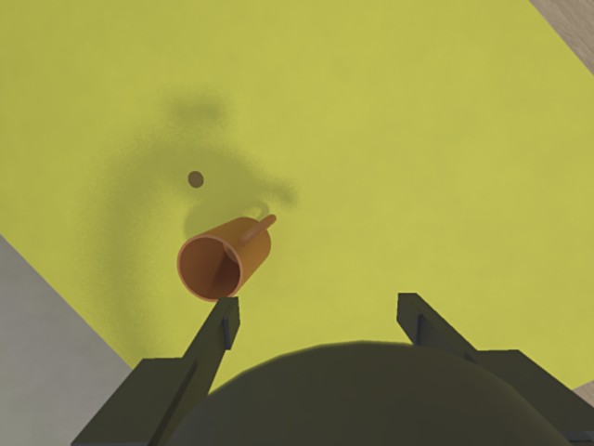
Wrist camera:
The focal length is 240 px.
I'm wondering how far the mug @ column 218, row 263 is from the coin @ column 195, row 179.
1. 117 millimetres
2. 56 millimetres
1.
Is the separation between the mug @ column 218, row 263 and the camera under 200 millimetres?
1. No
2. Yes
1.
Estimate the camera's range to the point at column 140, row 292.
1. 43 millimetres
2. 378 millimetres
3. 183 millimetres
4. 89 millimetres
2.
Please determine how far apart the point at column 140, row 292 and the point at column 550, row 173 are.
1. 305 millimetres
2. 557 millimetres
2.
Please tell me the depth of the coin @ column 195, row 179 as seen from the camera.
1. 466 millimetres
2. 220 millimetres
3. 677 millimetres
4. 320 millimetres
4.
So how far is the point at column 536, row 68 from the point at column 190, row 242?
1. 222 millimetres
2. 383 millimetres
2.
